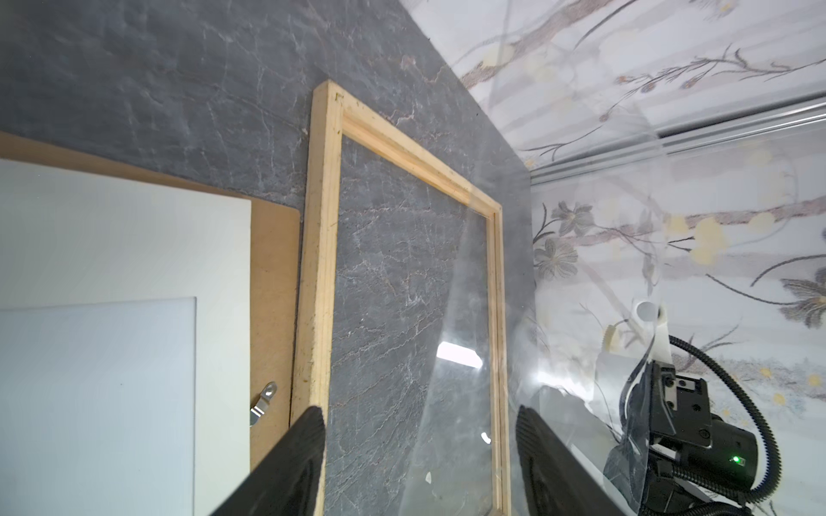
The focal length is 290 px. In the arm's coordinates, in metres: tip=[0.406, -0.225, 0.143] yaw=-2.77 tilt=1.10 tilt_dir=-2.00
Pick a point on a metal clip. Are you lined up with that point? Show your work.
Metal clip: pixel (263, 402)
Where the gripper would land if it went straight down: (243, 380)
Gap right in the image ≈ 0.014 m
Gap up in the image ≈ -0.014 m
Image right, in the arm's axes = (cos(yaw), sin(yaw)) = (cos(-2.77), sin(-2.77)) = (-0.932, -0.363)
Image up, in the arm's axes = (-sin(yaw), cos(yaw)) = (0.363, -0.932)
Move = gap right × image right + gap up × image up = 0.014 × (-0.932, -0.363) + (-0.014) × (0.363, -0.932) = (-0.018, 0.008) m
New position = tip + move = (0.406, -0.225) + (-0.018, 0.008) = (0.388, -0.217) m
Distance to move = √((-0.018)² + 0.008²) = 0.01970 m
Lined up (within 0.02 m)? 0.01970 < 0.02, so yes
